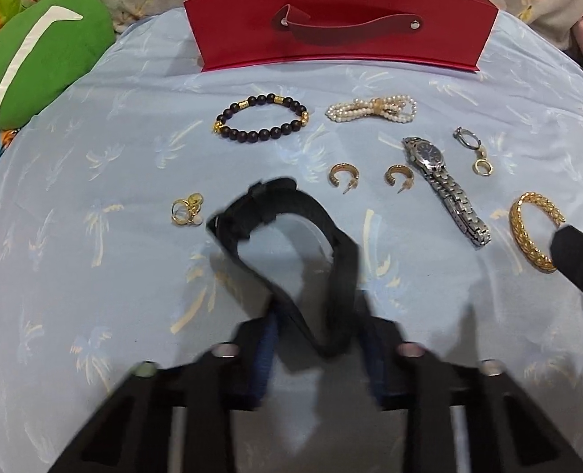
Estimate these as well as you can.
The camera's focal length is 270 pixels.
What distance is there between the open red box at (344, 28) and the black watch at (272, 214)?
~17.8 cm
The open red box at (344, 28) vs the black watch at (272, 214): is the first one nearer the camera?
no
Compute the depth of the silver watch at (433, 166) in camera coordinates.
~15.6 cm
